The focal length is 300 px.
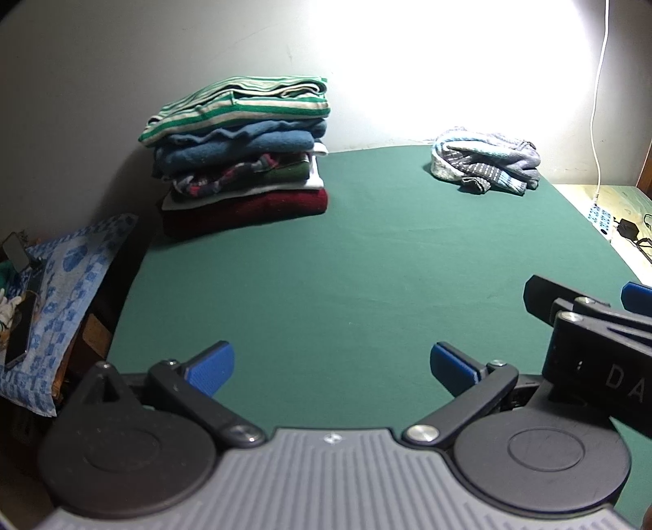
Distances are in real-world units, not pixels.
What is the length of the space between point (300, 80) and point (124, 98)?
0.40 metres

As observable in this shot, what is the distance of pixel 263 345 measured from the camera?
0.994 ft

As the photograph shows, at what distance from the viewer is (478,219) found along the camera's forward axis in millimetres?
431

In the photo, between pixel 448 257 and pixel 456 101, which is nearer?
pixel 448 257

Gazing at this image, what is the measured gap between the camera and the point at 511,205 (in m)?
0.46

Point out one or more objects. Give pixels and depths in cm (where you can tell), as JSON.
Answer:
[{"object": "blue patterned cloth", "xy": [61, 294]}, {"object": "green table", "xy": [346, 265], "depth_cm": 37.7}, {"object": "crumpled grey-and-blue knit sweater", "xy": [485, 163], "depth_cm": 49.2}]

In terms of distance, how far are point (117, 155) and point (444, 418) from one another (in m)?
0.74

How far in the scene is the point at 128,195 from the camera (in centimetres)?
58.3

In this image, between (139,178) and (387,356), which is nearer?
(387,356)

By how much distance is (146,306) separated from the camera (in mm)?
344

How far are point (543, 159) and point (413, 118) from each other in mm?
452

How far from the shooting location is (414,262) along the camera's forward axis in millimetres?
374

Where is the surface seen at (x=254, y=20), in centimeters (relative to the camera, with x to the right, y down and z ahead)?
(-15.0, -45.8, 40.4)

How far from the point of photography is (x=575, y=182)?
2.523 feet

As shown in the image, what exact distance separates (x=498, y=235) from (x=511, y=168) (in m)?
0.17

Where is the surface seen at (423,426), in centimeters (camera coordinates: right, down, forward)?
(2.1, 3.7, 6.4)

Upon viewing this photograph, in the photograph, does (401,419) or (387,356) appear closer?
(401,419)

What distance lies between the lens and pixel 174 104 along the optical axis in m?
0.42
